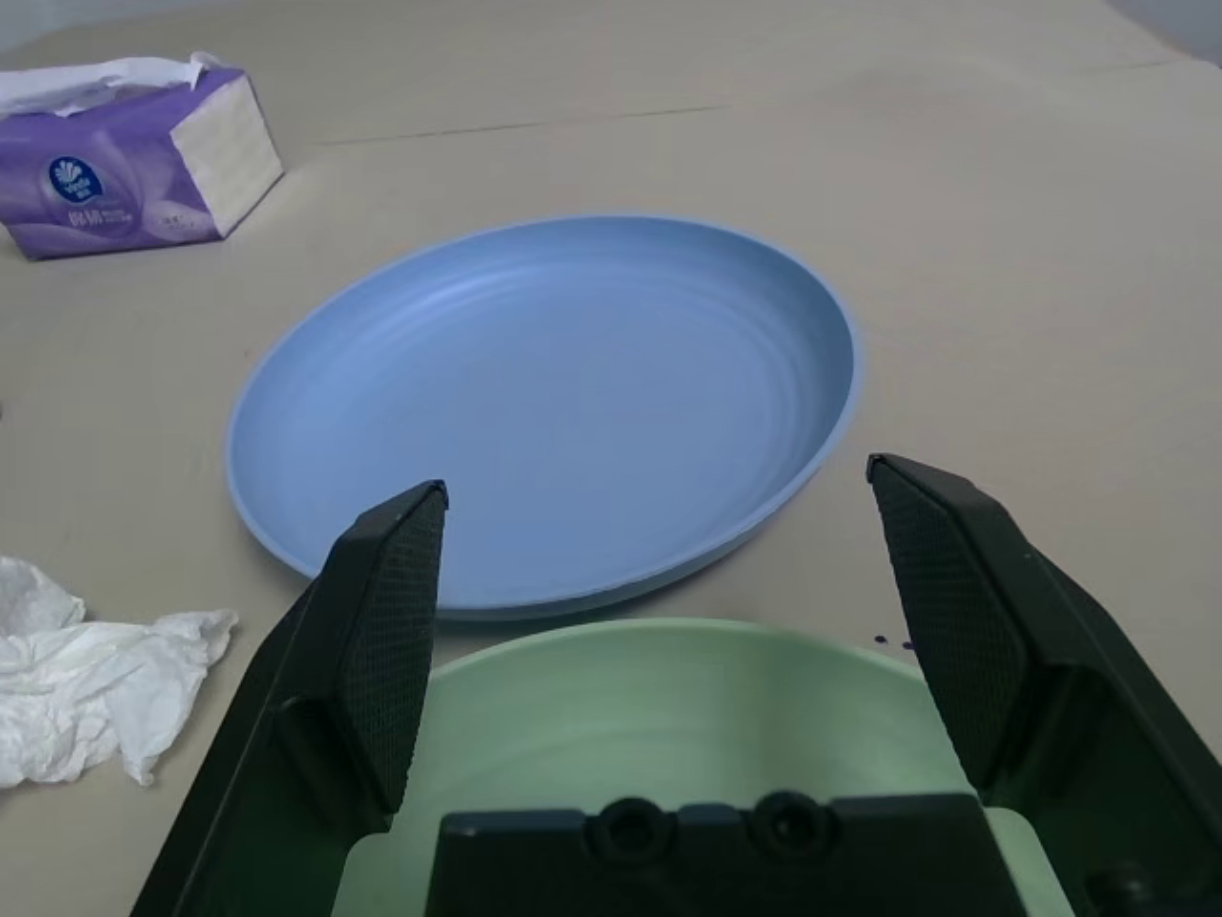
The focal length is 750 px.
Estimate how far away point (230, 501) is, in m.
0.243
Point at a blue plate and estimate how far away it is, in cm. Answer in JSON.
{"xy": [621, 386], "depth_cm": 25.6}
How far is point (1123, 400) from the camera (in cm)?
23.0
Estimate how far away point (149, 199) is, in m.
0.388
